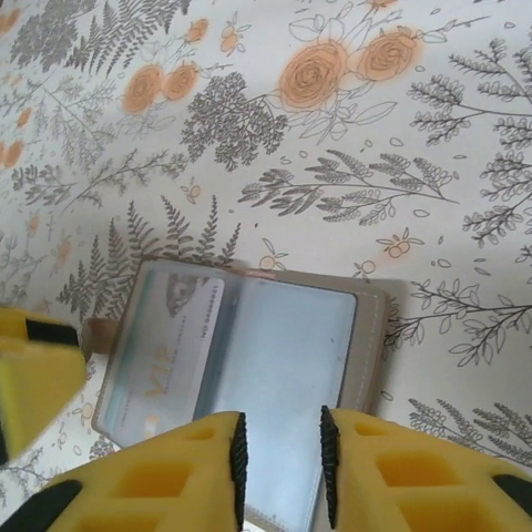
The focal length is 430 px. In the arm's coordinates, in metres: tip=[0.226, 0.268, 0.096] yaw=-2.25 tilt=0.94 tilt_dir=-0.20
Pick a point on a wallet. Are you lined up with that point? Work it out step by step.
Wallet: pixel (272, 346)
Where the gripper would land if it went straight down: (404, 427)
Gap right in the image ~ -0.051 m
Gap up in the image ~ 0.035 m
Image right, in the arm's axes = (cos(yaw), sin(yaw)) = (cos(-2.25), sin(-2.25)) = (-0.628, -0.778)
Image up, in the arm's axes = (-sin(yaw), cos(yaw)) = (0.778, -0.628)
Move = gap right * image right + gap up * image up = -0.051 * (-0.628, -0.778) + 0.035 * (0.778, -0.628) = (0.059, 0.018) m
Goal = tip + move = (0.226, 0.268) + (0.059, 0.018) = (0.285, 0.286) m
Length of the move = sqrt(0.059**2 + 0.018**2) = 0.062 m
Lined up (within 0.02 m)? 0.062 >= 0.02, so no
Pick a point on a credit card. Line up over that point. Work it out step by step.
Credit card: pixel (156, 370)
Where the gripper would land if it went straight down: (404, 427)
Gap right in the image ~ -0.116 m
Gap up in the image ~ 0.029 m
Image right, in the arm's axes = (cos(yaw), sin(yaw)) = (cos(-2.25), sin(-2.25)) = (-0.628, -0.778)
Image up, in the arm's axes = (-sin(yaw), cos(yaw)) = (0.778, -0.628)
Move = gap right * image right + gap up * image up = -0.116 * (-0.628, -0.778) + 0.029 * (0.778, -0.628) = (0.095, 0.072) m
Goal = tip + move = (0.226, 0.268) + (0.095, 0.072) = (0.321, 0.340) m
Length of the move = sqrt(0.095**2 + 0.072**2) = 0.119 m
Lined up already (within 0.02 m)? 0.119 >= 0.02, so no
